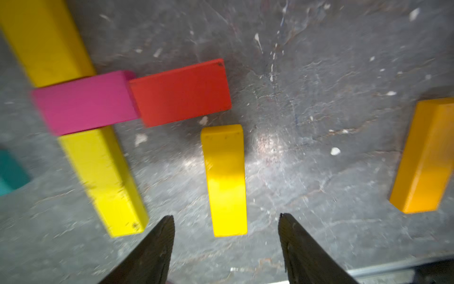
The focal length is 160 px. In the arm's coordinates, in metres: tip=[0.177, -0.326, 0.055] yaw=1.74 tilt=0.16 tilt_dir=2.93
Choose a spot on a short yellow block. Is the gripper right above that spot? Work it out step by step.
Short yellow block: pixel (224, 179)
Spot straight below the gripper: (224, 192)
Gap right in the image ~ 0.001 m
Gap up in the image ~ 0.010 m
Image right, in the arm's axes = (cos(yaw), sin(yaw)) = (cos(1.74), sin(1.74)) = (-0.168, 0.986)
Image up, in the arm's axes = (-sin(yaw), cos(yaw)) = (-0.986, -0.168)
Move = gap right * image right + gap up * image up = 0.001 * (-0.168, 0.986) + 0.010 * (-0.986, -0.168) = (-0.010, -0.001) m
New position = tip + move = (0.177, -0.326) + (-0.010, -0.001) = (0.167, -0.327) m
Length of the move = sqrt((-0.010)**2 + (-0.001)**2) = 0.010 m
Lined up (within 0.02 m)? 0.010 < 0.02, so yes
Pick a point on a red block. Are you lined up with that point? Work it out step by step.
Red block: pixel (181, 92)
Spot straight below the gripper: (224, 192)
Gap right in the image ~ -0.027 m
Gap up in the image ~ 0.070 m
Image right, in the arm's axes = (cos(yaw), sin(yaw)) = (cos(1.74), sin(1.74)) = (-0.168, 0.986)
Image up, in the arm's axes = (-sin(yaw), cos(yaw)) = (-0.986, -0.168)
Move = gap right * image right + gap up * image up = -0.027 * (-0.168, 0.986) + 0.070 * (-0.986, -0.168) = (-0.064, -0.038) m
New position = tip + move = (0.177, -0.326) + (-0.064, -0.038) = (0.113, -0.364) m
Length of the move = sqrt((-0.064)**2 + (-0.038)**2) = 0.074 m
Lined up (within 0.02 m)? 0.074 >= 0.02, so no
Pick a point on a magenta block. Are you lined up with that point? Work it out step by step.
Magenta block: pixel (83, 103)
Spot straight below the gripper: (224, 192)
Gap right in the image ~ -0.087 m
Gap up in the image ~ 0.065 m
Image right, in the arm's axes = (cos(yaw), sin(yaw)) = (cos(1.74), sin(1.74)) = (-0.168, 0.986)
Image up, in the arm's axes = (-sin(yaw), cos(yaw)) = (-0.986, -0.168)
Move = gap right * image right + gap up * image up = -0.087 * (-0.168, 0.986) + 0.065 * (-0.986, -0.168) = (-0.049, -0.097) m
New position = tip + move = (0.177, -0.326) + (-0.049, -0.097) = (0.128, -0.423) m
Length of the move = sqrt((-0.049)**2 + (-0.097)**2) = 0.109 m
Lined up (within 0.02 m)? 0.109 >= 0.02, so no
